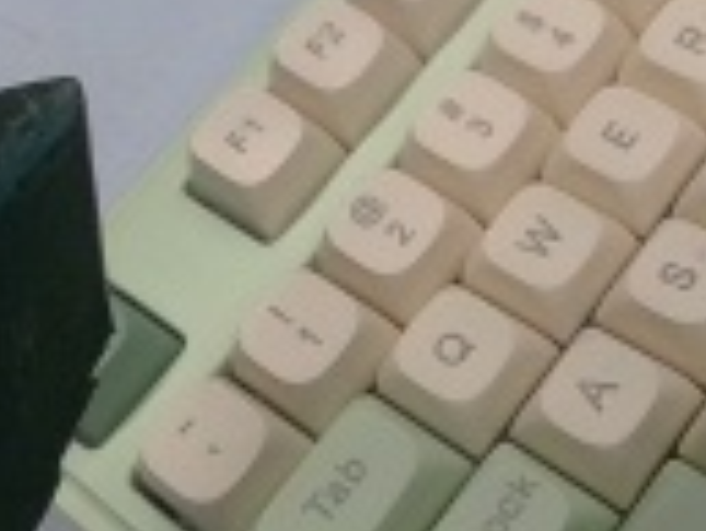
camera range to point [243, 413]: 15 centimeters
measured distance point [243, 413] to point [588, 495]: 4 centimeters
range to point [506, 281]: 16 centimeters
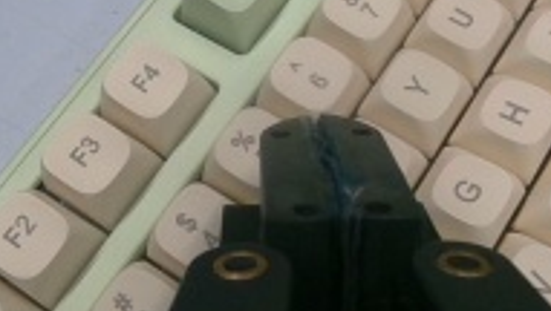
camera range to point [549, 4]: 13 centimeters
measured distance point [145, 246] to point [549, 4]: 10 centimeters
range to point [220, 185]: 12 centimeters
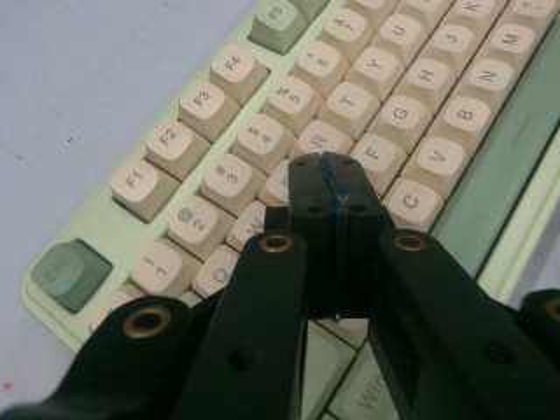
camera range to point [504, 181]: 12 centimeters
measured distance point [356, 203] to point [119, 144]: 15 centimeters
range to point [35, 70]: 23 centimeters
